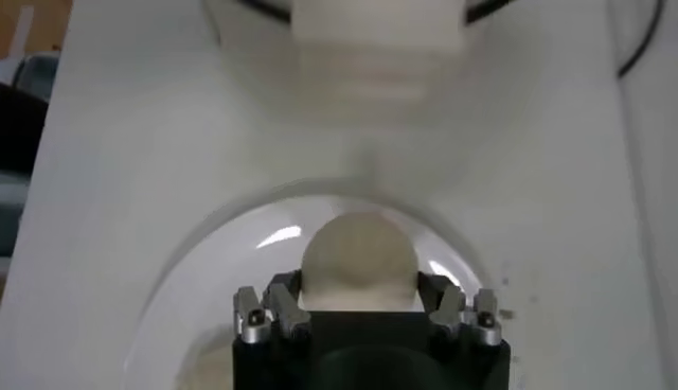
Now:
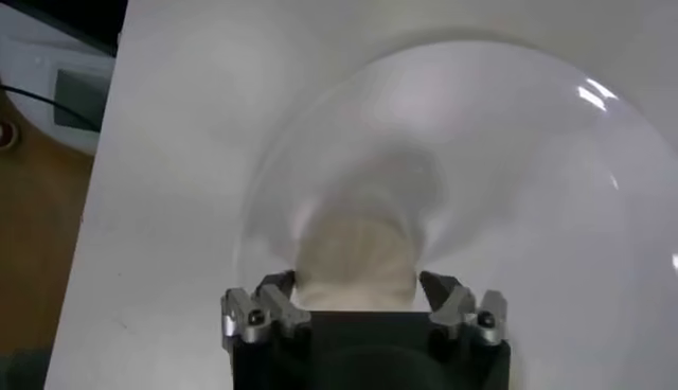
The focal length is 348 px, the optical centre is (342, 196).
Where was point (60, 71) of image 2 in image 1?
out of view
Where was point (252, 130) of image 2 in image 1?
[137, 290]
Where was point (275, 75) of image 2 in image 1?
[153, 244]
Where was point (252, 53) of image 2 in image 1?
[134, 230]
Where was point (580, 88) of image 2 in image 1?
hidden
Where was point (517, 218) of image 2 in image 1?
hidden
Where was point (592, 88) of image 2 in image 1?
hidden
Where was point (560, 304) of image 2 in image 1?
out of view
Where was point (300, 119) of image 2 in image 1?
[169, 281]
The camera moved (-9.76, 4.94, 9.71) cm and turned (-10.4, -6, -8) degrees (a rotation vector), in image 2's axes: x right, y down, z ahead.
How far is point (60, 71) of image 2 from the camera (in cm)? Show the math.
Match in image 1: out of view, so can't triangulate
Depth ≈ 74.9 cm
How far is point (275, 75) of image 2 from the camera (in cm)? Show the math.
Match in image 1: (153, 244)
Lens distortion: small
With the camera's turn undone = (153, 244) rotated by (10.4, 6, 8) degrees = (198, 157)
Parallax in y = 157 − 75 = 82 px
Pixels from centre = 157 − 196 = -39 px
Depth = (focal length × move down − pixels from centre × move ahead) / parallax = (348 × 4.94 − (-39) × 9.71) / 82 = (1719.12 − (-378.69)) / 82 = 2097.81 / 82 = 25.6 cm
